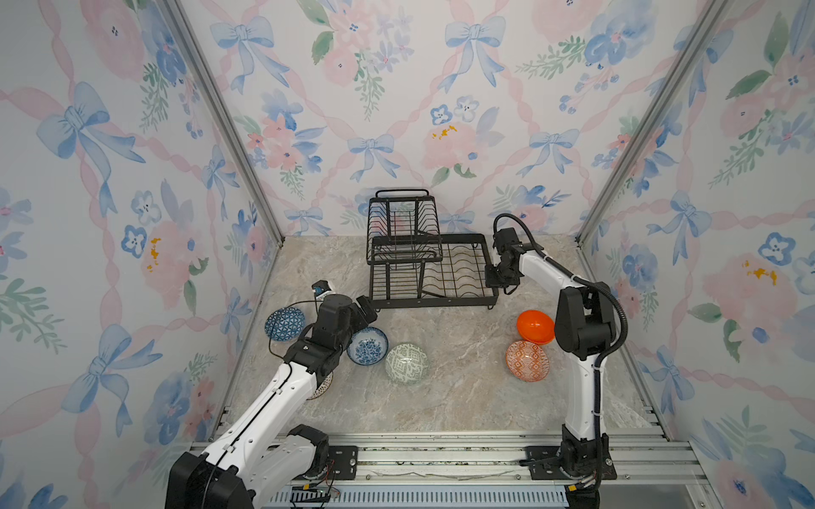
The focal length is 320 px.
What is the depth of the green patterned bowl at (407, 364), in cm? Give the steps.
Endpoints: (407, 343), (407, 384)
Real size: about 11.0 cm
Apparent size = 384 - 343 = 41 px
Depth = focal length * real size / apparent size = 320 * 11.0 / 41 = 85.9 cm
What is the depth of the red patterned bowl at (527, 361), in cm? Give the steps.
Endpoints: (505, 361), (549, 361)
Real size: about 11.8 cm
Apparent size = 549 - 505 = 44 px
Depth = focal length * real size / apparent size = 320 * 11.8 / 44 = 85.8 cm
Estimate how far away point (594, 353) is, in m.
0.610
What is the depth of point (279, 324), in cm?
97.2
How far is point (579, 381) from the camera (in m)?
0.616
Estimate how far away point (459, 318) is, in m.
1.009
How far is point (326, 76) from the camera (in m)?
0.826
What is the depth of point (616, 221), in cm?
106.3
